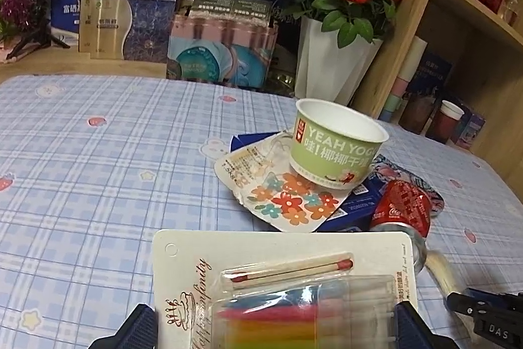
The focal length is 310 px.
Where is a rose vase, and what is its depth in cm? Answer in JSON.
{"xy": [334, 60], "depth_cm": 54.4}
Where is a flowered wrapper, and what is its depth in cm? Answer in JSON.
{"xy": [289, 198], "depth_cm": 27.3}
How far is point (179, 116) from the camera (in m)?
0.42
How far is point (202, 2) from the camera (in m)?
0.56
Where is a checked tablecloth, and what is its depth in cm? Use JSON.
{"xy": [48, 196], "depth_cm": 25.3}
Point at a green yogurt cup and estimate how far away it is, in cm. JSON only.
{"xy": [334, 150], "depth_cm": 24.1}
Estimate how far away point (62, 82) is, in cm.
43.1
